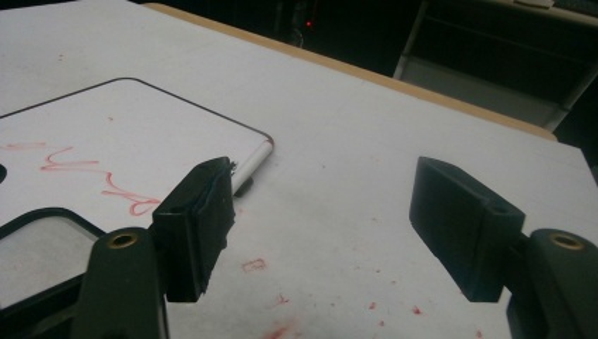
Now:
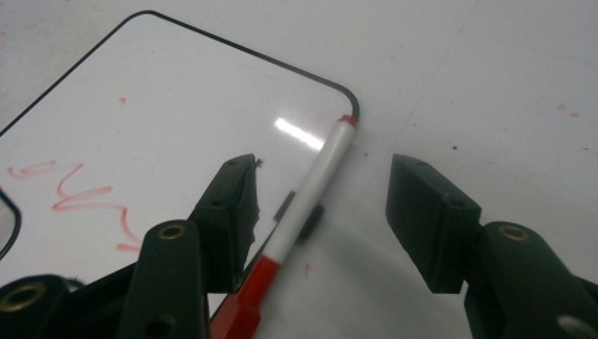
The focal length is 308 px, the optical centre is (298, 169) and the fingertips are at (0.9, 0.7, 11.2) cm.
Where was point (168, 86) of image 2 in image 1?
[148, 117]
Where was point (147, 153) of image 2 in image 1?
[130, 147]
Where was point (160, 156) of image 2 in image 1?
[141, 149]
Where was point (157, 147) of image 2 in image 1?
[139, 145]
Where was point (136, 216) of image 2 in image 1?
[120, 178]
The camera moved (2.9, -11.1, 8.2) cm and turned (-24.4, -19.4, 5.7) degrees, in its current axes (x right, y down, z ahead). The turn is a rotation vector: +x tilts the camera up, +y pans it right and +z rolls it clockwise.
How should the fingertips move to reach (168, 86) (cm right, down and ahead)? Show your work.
In image 1: (148, 117)
Lens distortion: small
Corrected for the turn = (148, 117) rotated by (24.4, 19.4, -5.7) degrees = (239, -12)
Disparity in y = -12 - 86 = -98 px
Pixels from centre = -12 - 169 = -181 px
Depth = (focal length * move down - pixels from centre * move ahead) / disparity = (308 * (-11.1) - (-181) * 8.2) / (-98) = (-3418.8 - (-1484.2)) / (-98) = -1934.6 / (-98) = 19.7 cm
Right of the camera = (x - centre x) * depth / focal length = (168 - 298) * 19.7 / 308 = -8.3 cm
Down from the camera = (y - centre y) * depth / focal length = (86 - 169) * 19.7 / 308 = -5.3 cm
Offset = (right, down, depth) - fingertips = (-8.3, -5.3, 19.7) - (0.9, 0.7, 11.2) = (-9.2, -6.0, 8.5) cm
Between the fingers? no
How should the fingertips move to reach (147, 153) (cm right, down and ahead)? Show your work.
In image 1: (130, 147)
Lens distortion: small
Corrected for the turn = (130, 147) rotated by (24.4, 19.4, -5.7) degrees = (230, 26)
Disparity in y = 26 - 153 = -127 px
Pixels from centre = 26 - 169 = -143 px
Depth = (focal length * move down - pixels from centre * move ahead) / disparity = (308 * (-11.1) - (-143) * 8.2) / (-127) = (-3418.8 - (-1172.6)) / (-127) = -2246.2 / (-127) = 17.7 cm
Right of the camera = (x - centre x) * depth / focal length = (147 - 298) * 17.7 / 308 = -8.7 cm
Down from the camera = (y - centre y) * depth / focal length = (153 - 169) * 17.7 / 308 = -0.9 cm
Offset = (right, down, depth) - fingertips = (-8.7, -0.9, 17.7) - (0.9, 0.7, 11.2) = (-9.6, -1.6, 6.5) cm
Between the fingers? no
